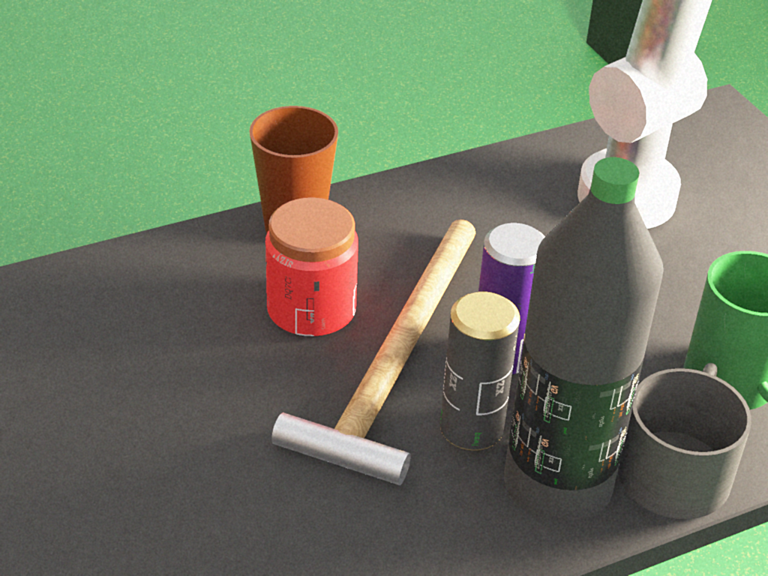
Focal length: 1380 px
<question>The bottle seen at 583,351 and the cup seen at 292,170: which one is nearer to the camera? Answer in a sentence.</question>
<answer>Out of the bottle seen at 583,351 and the cup seen at 292,170, closest to the camera is the bottle.</answer>
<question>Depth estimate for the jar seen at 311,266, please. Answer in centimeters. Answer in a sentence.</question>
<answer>The z-distance from the camera to the jar seen at 311,266 is 116.7 cm.</answer>
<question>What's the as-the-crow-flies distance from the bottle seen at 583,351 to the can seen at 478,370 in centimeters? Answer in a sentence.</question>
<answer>The bottle seen at 583,351 and the can seen at 478,370 are 12.9 cm apart.</answer>
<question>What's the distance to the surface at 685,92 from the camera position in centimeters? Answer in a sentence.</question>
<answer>The z-distance from the camera to the surface at 685,92 is 127.9 cm.</answer>
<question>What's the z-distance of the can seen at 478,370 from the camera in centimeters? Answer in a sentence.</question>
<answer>In this image, the depth of the can seen at 478,370 is roughly 106.6 cm.</answer>
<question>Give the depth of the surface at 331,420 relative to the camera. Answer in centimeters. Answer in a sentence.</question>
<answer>Relative to the camera, the surface at 331,420 sits at a depth of 115.1 cm.</answer>
